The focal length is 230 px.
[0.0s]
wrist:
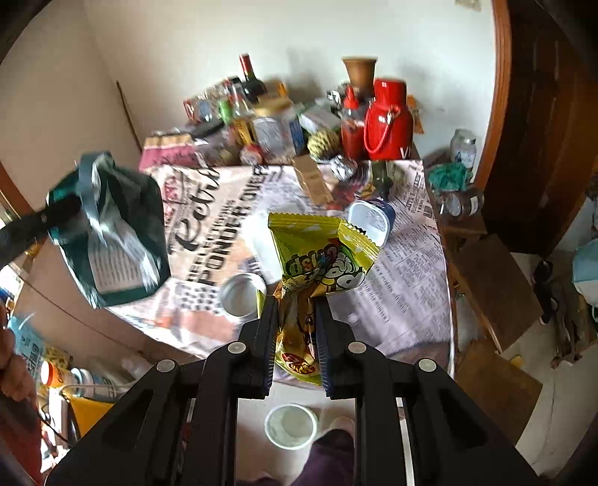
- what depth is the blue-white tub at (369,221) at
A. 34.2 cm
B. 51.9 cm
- A.
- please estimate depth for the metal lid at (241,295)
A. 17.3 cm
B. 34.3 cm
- B.
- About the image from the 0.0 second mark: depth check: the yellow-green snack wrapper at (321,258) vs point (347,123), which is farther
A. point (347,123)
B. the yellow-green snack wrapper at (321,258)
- A.
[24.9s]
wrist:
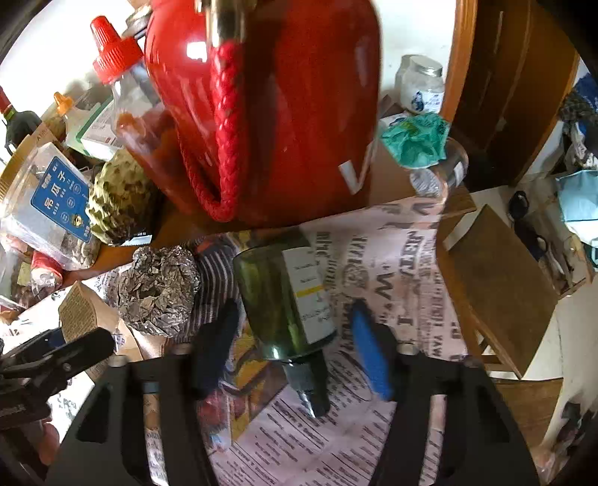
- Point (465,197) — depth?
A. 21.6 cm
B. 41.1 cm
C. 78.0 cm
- B.
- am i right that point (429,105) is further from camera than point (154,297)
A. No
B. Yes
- B.
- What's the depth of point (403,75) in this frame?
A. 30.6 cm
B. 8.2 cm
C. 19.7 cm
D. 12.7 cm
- A.
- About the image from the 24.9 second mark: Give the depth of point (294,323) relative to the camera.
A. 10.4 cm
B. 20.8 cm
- A.
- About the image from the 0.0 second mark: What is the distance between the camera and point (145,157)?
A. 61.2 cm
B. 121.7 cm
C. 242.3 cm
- A.
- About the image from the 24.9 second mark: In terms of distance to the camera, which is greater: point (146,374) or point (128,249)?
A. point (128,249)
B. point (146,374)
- A.
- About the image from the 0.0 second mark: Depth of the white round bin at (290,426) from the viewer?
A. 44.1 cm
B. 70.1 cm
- B.
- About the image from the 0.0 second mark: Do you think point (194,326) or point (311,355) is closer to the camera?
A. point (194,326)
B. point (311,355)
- B.
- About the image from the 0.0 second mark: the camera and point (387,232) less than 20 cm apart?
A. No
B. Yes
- A.
